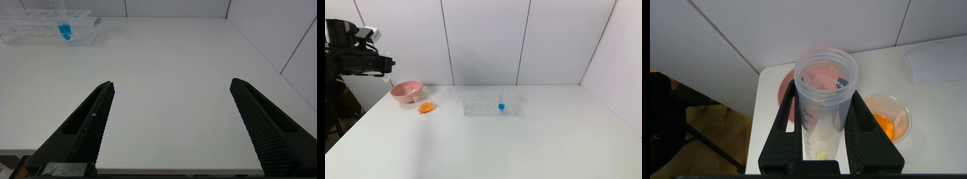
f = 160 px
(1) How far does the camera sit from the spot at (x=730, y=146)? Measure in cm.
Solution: 122.9 centimetres
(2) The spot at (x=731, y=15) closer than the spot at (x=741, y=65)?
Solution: yes
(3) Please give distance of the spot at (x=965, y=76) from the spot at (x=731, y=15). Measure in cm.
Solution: 50.6 centimetres
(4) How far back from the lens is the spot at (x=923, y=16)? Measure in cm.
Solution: 33.9 centimetres
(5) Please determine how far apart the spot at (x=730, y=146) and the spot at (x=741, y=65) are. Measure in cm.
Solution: 98.7 centimetres
